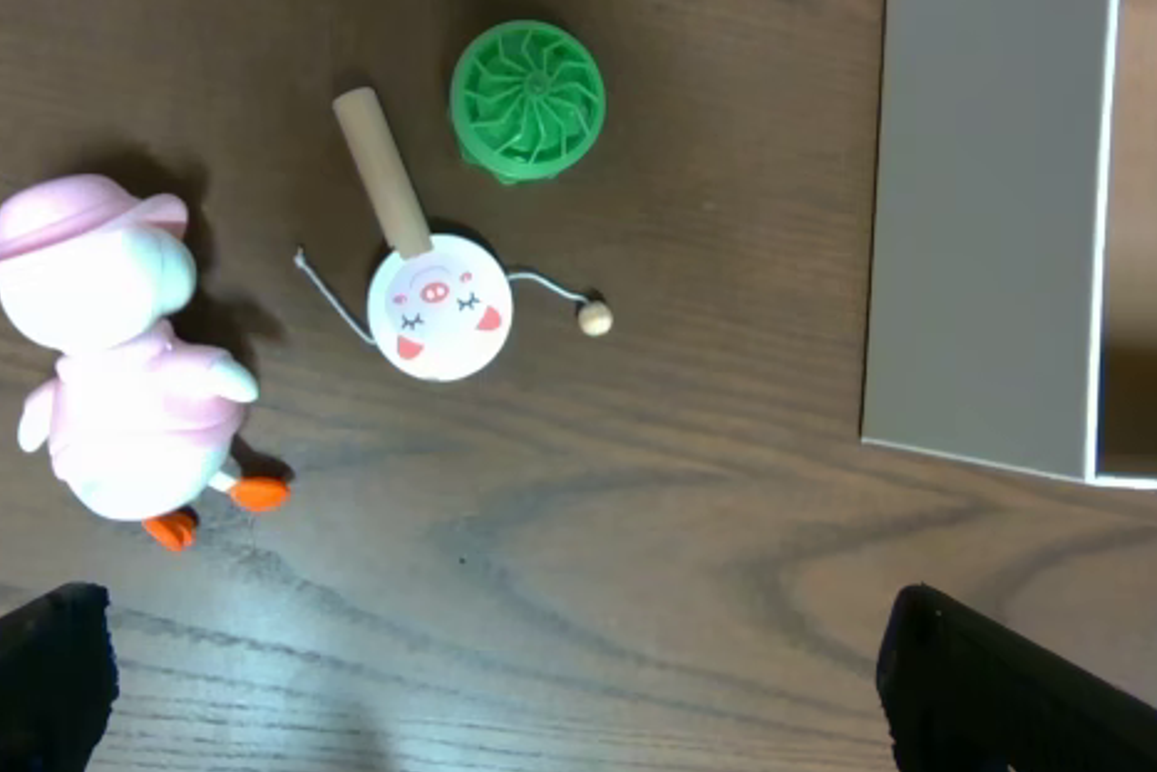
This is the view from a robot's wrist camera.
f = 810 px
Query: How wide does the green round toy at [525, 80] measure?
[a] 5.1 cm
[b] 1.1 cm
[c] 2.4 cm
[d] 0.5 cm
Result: a
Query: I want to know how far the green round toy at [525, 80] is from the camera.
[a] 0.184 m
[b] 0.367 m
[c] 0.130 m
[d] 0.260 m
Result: d
